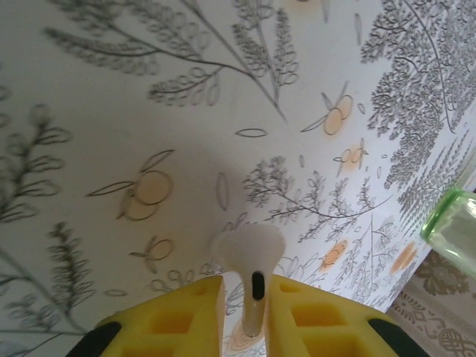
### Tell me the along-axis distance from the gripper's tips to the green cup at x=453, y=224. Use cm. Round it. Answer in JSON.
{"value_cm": 15}

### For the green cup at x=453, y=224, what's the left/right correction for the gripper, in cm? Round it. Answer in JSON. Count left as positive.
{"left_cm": -20}

